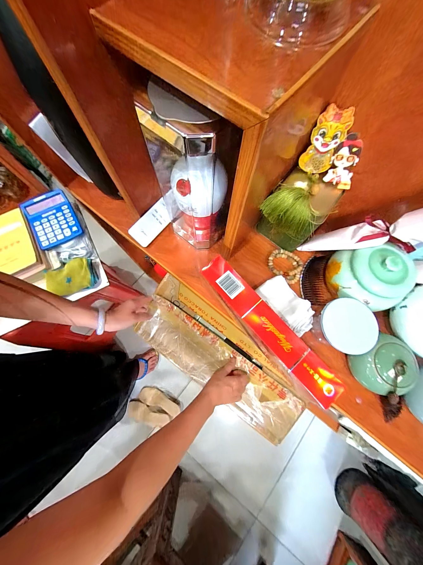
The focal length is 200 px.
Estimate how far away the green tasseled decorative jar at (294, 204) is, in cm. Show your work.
Opposite edges: (319, 176), (271, 241)
Actual size ≈ 16.0 cm
Size in pixels = √((319 - 271)² + (241 - 176)²) = 81 px
Depth = focal length · actual size / size in pixels = 200 · 16.0 / 81 = 39.5 cm
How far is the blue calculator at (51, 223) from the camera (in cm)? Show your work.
Opposite edges: (40, 195), (63, 244)
Actual size ≈ 15.6 cm
Size in pixels = √((63 - 40)² + (244 - 195)²) = 54 px
Depth = focal length · actual size / size in pixels = 200 · 15.6 / 54 = 57.8 cm
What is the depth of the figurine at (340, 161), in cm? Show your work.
Opposite edges: (357, 133), (333, 185)
Actual size ≈ 9.3 cm
Size in pixels = √((357 - 333)² + (185 - 133)²) = 57 px
Depth = focal length · actual size / size in pixels = 200 · 9.3 / 57 = 32.6 cm
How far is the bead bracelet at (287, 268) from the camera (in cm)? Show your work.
Opposite edges: (268, 256), (300, 277)
Actual size ≈ 8.3 cm
Size in pixels = √((300 - 268)² + (277 - 256)²) = 38 px
Depth = focal length · actual size / size in pixels = 200 · 8.3 / 38 = 43.7 cm
